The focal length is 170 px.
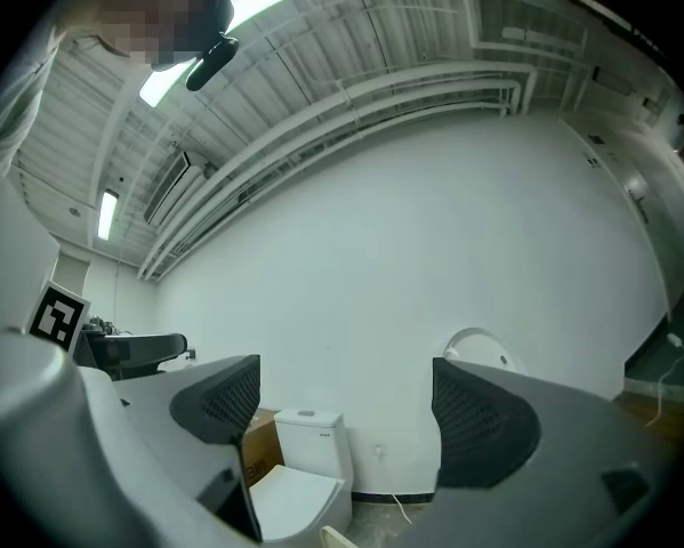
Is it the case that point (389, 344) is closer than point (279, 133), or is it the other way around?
point (389, 344)

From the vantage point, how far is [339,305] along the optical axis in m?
0.988

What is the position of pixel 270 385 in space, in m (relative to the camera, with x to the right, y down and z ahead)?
(-0.485, 0.755, 0.998)

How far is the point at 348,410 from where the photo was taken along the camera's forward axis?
78.2 cm

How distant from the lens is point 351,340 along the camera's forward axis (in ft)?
2.956

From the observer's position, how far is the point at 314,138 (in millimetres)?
1172

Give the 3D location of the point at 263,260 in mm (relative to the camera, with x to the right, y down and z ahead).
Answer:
(-652, -110, 1352)

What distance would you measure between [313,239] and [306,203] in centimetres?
37.7

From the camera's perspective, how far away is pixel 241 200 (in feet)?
5.385

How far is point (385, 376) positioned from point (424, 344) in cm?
25.0

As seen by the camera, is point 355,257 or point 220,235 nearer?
point 355,257

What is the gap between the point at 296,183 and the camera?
59.62 inches

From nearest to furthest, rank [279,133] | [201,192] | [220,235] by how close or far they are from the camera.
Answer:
[279,133] → [201,192] → [220,235]

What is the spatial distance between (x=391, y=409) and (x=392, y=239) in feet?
3.027

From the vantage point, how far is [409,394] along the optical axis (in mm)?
708

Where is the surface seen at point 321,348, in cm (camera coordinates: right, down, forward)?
(-11.8, 43.3, 94.8)

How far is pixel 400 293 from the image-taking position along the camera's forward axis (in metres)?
0.880

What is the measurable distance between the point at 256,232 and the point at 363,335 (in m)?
1.336

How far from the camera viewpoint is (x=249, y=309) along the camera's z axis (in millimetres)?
1261

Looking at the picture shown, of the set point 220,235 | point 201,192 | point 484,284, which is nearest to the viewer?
point 484,284

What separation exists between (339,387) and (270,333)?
1.962 ft

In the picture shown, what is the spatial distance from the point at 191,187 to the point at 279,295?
1475 millimetres

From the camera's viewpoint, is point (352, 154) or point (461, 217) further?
point (352, 154)
